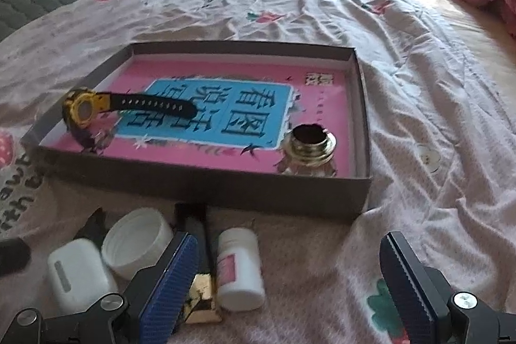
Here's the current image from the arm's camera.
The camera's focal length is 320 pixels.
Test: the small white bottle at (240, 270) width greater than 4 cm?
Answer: nope
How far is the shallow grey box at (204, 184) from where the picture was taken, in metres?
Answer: approximately 0.209 m
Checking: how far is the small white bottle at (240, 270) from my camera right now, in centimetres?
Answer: approximately 16.9 cm
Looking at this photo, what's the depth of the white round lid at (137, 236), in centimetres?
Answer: approximately 18.2 cm
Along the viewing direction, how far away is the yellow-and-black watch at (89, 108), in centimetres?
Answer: approximately 27.6 cm
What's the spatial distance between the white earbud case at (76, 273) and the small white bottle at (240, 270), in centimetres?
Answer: approximately 10.9 cm
